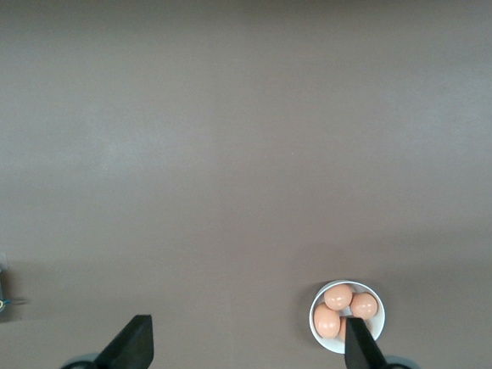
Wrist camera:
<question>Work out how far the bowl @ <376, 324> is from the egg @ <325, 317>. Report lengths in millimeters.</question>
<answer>82 mm</answer>
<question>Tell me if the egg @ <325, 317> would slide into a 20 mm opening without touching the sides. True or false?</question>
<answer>false</answer>
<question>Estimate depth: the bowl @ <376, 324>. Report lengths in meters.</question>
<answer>0.516 m</answer>
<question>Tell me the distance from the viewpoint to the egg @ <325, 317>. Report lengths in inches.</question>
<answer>20.2 in</answer>
